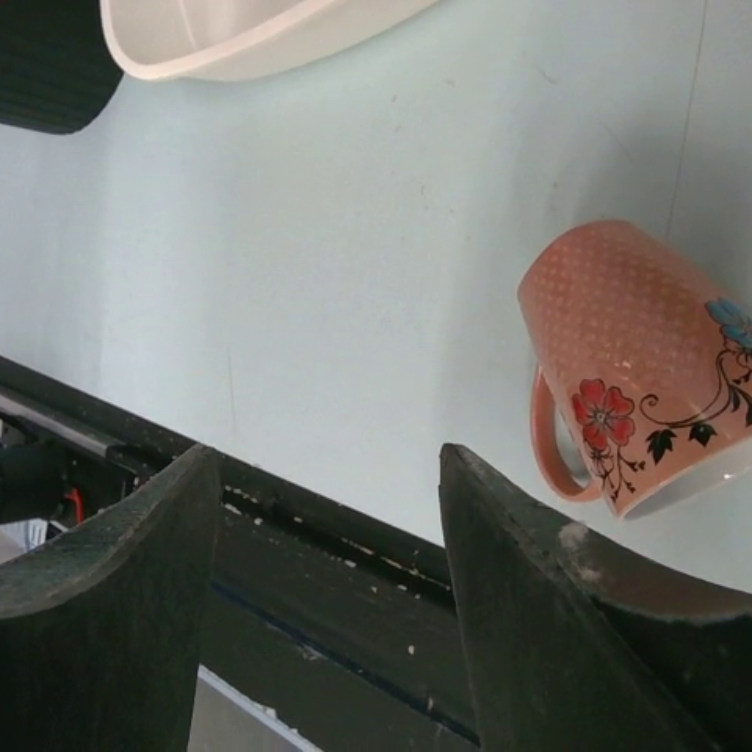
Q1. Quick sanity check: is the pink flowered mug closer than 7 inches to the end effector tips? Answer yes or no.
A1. Yes

